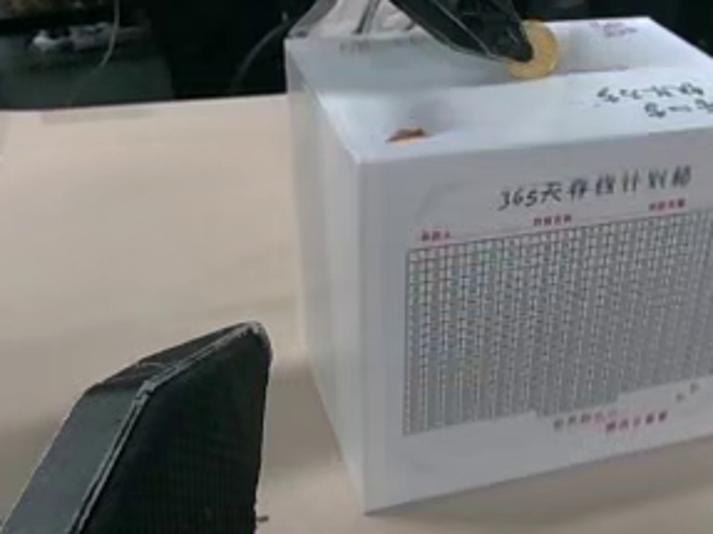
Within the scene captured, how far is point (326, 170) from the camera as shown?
13.84 inches

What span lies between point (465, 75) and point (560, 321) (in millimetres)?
99

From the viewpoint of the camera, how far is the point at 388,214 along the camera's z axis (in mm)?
318

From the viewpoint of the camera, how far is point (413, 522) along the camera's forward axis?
378mm

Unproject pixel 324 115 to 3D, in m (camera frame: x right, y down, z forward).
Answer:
(-0.010, -0.053, 0.345)

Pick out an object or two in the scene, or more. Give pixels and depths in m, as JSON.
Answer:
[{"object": "box", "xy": [565, 269], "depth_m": 0.341}, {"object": "coin", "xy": [540, 48], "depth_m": 0.371}]

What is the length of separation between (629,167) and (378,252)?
0.296 feet

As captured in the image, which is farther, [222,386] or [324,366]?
[324,366]

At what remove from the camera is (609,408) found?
0.38 meters

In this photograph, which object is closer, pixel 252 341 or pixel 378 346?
pixel 252 341

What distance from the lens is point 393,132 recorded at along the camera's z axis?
322 millimetres

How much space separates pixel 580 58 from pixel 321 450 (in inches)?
7.52

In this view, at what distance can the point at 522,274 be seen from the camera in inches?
13.33

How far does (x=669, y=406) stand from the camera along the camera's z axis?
38.3cm

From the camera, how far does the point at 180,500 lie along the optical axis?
8.0 centimetres

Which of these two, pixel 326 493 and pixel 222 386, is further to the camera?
pixel 326 493

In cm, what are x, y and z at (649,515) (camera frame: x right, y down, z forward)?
(11.9, 10.1, 38.9)

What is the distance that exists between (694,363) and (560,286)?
0.246 ft
